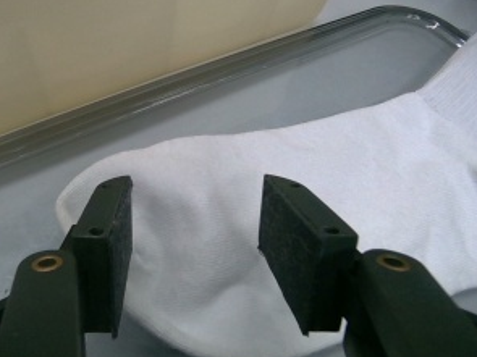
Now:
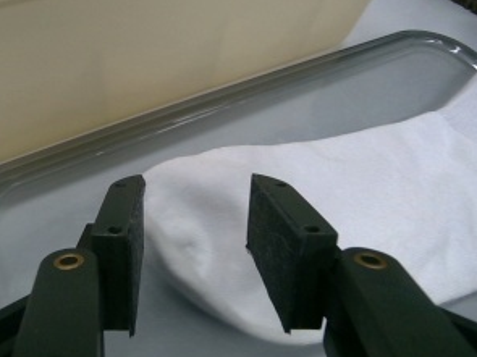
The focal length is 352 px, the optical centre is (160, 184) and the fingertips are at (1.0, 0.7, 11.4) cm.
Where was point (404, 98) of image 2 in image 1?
[381, 79]
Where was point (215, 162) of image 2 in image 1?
[165, 155]
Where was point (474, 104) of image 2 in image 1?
[455, 83]
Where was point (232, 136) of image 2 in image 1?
[191, 125]
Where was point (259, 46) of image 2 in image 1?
[220, 23]
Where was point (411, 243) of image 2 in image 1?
[388, 240]
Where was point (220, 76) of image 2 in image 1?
[177, 59]
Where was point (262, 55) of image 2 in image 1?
[225, 34]
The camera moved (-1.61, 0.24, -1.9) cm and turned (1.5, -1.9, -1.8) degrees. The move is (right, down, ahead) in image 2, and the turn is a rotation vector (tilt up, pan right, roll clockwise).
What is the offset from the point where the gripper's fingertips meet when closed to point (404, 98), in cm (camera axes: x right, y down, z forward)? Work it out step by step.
In image 1: (381, 79)
Lens distortion: small
Corrected for the turn = (381, 79) rotated by (-1.5, 1.9, 1.8) degrees = (399, 94)
Parallax in x = 399 - 404 = -5 px, too small to triangulate
Depth by eye ≈ 19.3 cm
Right of the camera = (x - centre x) * depth / focal length = (404 - 160) * 19.3 / 352 = 13.4 cm
Down from the camera = (y - centre y) * depth / focal length = (98 - 184) * 19.3 / 352 = -4.7 cm
From the fingertips = (right, down, depth) - fingertips = (13.4, -4.7, 19.3) - (1.0, 0.7, 11.4) = (12.4, -5.4, 7.9) cm
If I closed now, would that point be between the fingertips? no
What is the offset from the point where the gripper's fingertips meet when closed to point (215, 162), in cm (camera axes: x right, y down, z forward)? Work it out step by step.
In image 1: (165, 155)
Lens distortion: small
Corrected for the turn = (165, 155) rotated by (-1.5, 1.9, 1.8) degrees = (177, 165)
Parallax in x = 177 - 215 = -38 px
Pixels from centre = 177 - 160 = 17 px
Depth = (focal length * move right - pixels from centre * move ahead) / parallax = (352 * (-1.61) - 17 * (-1.9)) / (-38) = (-566.72 - (-32.3)) / (-38) = -534.42 / (-38) = 14.1 cm
Right of the camera = (x - centre x) * depth / focal length = (215 - 160) * 14.1 / 352 = 2.2 cm
Down from the camera = (y - centre y) * depth / focal length = (162 - 184) * 14.1 / 352 = -0.9 cm
From the fingertips = (right, down, depth) - fingertips = (2.2, -0.9, 14.1) - (1.0, 0.7, 11.4) = (1.2, -1.6, 2.7) cm
If I closed now, would that point be between the fingertips? no
